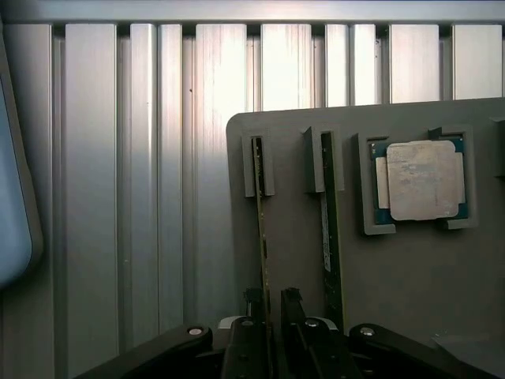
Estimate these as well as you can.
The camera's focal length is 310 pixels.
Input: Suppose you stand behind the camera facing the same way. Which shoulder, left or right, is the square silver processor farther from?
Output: left
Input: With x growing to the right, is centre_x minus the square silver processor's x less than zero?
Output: yes
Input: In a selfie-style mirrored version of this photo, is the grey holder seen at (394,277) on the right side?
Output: no
